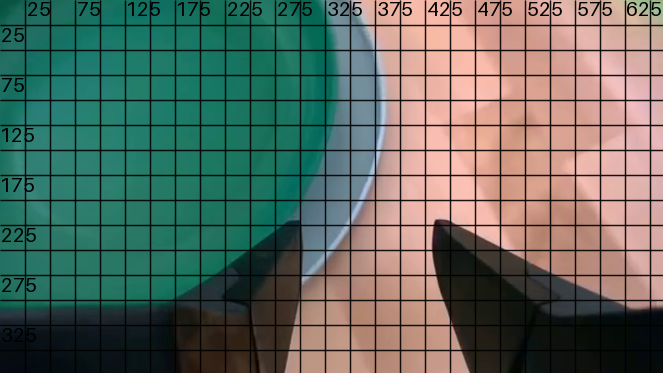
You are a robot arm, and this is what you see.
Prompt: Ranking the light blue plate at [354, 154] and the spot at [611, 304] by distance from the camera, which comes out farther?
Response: light blue plate at [354, 154]

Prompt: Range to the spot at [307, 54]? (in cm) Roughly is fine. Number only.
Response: 19

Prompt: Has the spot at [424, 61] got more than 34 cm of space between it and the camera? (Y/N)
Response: N

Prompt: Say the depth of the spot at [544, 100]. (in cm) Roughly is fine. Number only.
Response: 20

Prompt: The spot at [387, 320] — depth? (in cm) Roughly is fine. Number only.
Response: 18

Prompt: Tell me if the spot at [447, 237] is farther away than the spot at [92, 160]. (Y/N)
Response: N

